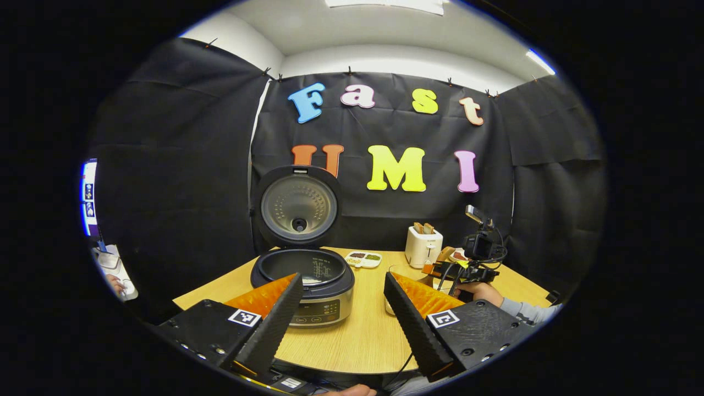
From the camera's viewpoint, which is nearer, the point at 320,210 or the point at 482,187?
the point at 320,210

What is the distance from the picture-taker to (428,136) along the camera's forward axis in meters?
0.91

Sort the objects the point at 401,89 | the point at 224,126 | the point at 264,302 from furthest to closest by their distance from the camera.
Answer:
the point at 401,89, the point at 224,126, the point at 264,302

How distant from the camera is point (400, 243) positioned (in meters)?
0.92

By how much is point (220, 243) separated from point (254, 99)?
3.423 feet

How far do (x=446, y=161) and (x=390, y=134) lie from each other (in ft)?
1.22

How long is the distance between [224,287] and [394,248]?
83.6cm

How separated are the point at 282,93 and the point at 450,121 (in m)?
1.14

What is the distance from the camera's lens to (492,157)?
2.714 feet

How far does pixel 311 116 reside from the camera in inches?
37.25

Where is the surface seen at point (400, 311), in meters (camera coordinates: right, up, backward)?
(0.034, -0.089, -0.096)

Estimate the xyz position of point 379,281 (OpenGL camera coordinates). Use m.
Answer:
(0.091, -0.310, -0.517)

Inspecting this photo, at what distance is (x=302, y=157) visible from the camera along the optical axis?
0.95m

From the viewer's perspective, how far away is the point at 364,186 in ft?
3.08

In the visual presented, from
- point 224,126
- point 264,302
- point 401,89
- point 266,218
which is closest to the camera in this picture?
point 264,302

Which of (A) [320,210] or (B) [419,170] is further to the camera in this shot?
(B) [419,170]

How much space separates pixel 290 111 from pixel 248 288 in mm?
1095

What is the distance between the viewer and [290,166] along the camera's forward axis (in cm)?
37.8

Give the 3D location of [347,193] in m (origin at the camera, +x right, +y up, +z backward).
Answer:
(-0.023, 0.032, -0.941)

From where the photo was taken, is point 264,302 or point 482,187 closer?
point 264,302

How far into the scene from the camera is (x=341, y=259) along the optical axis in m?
0.41

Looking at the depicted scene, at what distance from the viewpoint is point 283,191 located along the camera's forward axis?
41.0cm

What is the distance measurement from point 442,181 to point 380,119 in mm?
547
